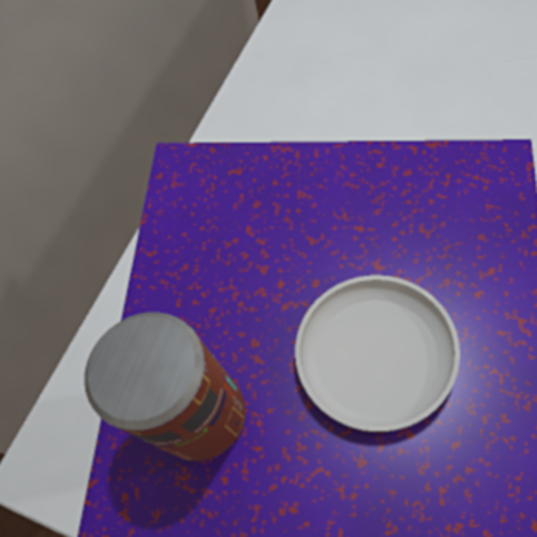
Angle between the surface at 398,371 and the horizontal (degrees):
0
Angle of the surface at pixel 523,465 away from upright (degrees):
90
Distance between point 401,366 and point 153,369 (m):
0.186
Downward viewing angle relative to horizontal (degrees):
61
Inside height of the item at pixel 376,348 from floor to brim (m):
0.016
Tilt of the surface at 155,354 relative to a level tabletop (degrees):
0
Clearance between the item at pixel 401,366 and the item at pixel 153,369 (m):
0.044
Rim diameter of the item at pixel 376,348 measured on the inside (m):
0.110
